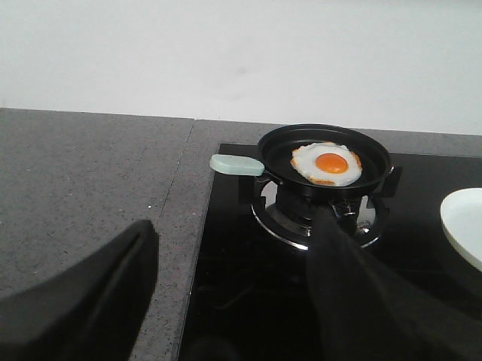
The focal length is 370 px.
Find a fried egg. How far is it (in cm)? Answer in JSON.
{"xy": [327, 163], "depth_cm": 46.1}
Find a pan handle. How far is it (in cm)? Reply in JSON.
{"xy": [223, 163], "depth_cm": 37.9}
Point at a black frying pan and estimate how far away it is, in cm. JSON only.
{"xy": [276, 146], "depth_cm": 50.0}
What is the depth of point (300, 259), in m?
0.43
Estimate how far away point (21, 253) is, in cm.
42.5
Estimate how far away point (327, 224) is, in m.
0.12
